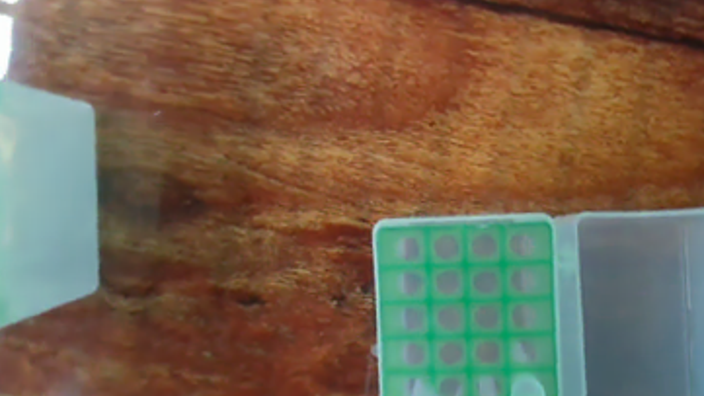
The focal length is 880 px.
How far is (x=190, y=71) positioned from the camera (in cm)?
53.4

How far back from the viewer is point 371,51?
20.56 inches

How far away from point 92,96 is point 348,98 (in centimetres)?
15.2

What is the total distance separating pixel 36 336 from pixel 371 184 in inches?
8.60

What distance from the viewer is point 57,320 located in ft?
1.78

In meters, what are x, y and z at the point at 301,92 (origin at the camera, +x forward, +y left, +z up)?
(0.526, 0.030, 0.062)

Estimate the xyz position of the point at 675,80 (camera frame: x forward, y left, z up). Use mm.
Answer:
(504, -190, 69)

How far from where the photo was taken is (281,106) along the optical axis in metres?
0.53

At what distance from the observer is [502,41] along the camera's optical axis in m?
0.52

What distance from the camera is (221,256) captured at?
532 millimetres

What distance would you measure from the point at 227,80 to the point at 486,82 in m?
0.15

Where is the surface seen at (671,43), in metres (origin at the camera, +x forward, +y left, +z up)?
(0.504, -0.188, 0.091)

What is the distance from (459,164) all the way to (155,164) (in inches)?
7.09

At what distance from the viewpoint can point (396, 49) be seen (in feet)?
1.71

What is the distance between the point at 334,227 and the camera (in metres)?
0.52

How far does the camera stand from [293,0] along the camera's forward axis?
20.76 inches

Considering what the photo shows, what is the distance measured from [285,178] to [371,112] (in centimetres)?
6.4

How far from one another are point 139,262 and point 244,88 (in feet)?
0.39
